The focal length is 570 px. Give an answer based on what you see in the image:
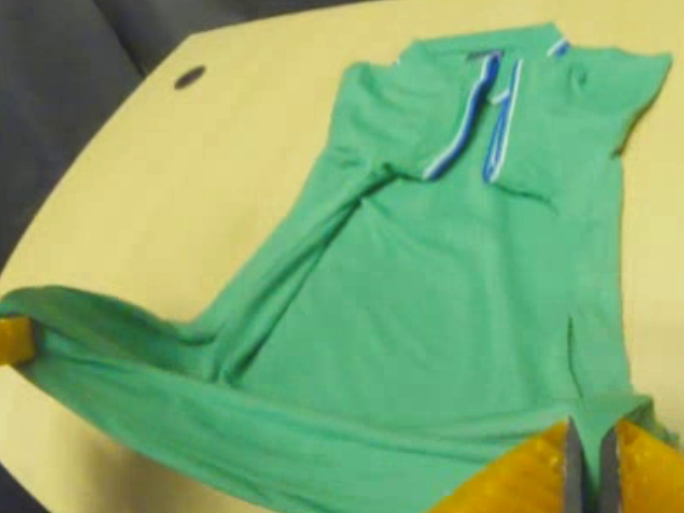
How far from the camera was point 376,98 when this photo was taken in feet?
1.66

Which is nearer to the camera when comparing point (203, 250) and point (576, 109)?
point (576, 109)

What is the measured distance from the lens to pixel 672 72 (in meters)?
0.38

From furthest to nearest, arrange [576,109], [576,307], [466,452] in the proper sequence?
[576,109] > [576,307] > [466,452]

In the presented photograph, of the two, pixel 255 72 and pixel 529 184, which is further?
pixel 255 72

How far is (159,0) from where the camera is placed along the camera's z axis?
37.63 inches

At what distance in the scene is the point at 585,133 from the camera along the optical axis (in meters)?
0.37

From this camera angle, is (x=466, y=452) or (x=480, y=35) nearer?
(x=466, y=452)

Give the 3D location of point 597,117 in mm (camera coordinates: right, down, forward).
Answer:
(188, -119, 373)

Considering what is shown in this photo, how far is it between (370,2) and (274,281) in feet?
1.64

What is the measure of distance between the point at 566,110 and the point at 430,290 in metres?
0.19

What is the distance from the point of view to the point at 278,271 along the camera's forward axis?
1.339 ft

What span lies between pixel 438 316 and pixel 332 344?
2.91 inches

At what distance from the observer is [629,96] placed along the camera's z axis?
0.38 metres

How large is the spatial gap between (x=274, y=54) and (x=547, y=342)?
22.29 inches

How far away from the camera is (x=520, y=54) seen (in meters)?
0.47

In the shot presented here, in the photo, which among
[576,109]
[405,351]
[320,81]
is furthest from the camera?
[320,81]

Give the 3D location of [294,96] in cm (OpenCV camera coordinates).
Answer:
(-6.2, -18.9, 59.1)

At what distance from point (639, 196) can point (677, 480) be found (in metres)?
0.28

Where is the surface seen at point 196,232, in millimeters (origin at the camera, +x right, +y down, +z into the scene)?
(-138, -20, 506)

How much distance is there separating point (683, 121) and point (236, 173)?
0.41 meters

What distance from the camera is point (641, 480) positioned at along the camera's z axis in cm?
10.0

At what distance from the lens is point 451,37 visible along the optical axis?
54.1 centimetres
